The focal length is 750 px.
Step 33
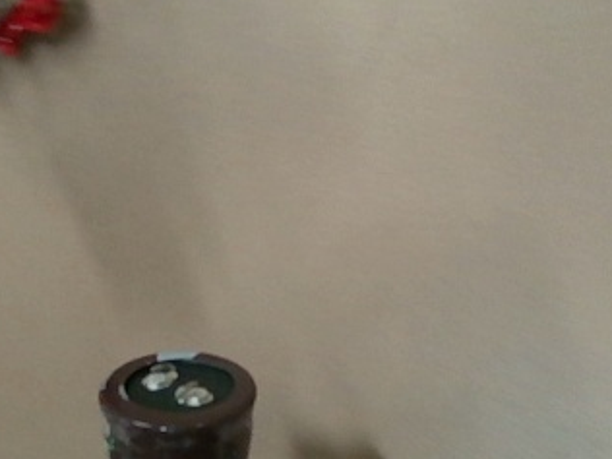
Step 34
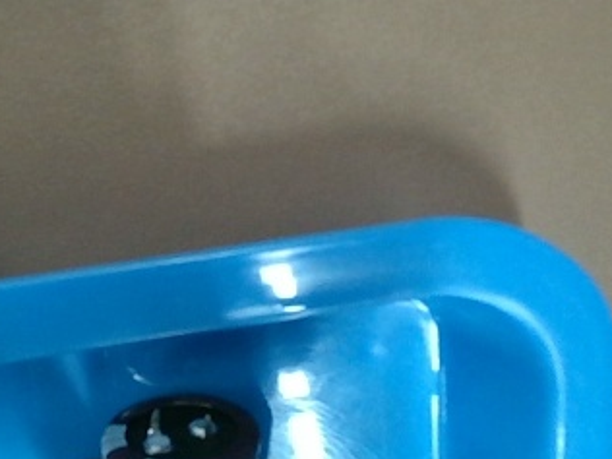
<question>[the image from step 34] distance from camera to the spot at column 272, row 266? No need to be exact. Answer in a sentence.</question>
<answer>The range from the camera to the spot at column 272, row 266 is 0.12 meters.</answer>
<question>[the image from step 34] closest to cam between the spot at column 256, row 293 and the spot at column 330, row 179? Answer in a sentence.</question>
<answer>Of the spot at column 256, row 293 and the spot at column 330, row 179, the lower depth value goes to the spot at column 256, row 293.</answer>
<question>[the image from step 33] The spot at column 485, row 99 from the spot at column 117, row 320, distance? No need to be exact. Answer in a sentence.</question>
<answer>From the spot at column 485, row 99 to the spot at column 117, row 320 it is 0.13 meters.</answer>
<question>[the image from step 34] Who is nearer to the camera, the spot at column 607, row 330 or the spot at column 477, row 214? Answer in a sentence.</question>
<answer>Checking the spot at column 607, row 330 against the spot at column 477, row 214, the one with less depth is the spot at column 607, row 330.</answer>
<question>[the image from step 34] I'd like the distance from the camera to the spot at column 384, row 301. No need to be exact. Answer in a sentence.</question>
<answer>From the lens, the spot at column 384, row 301 is about 0.12 meters away.</answer>
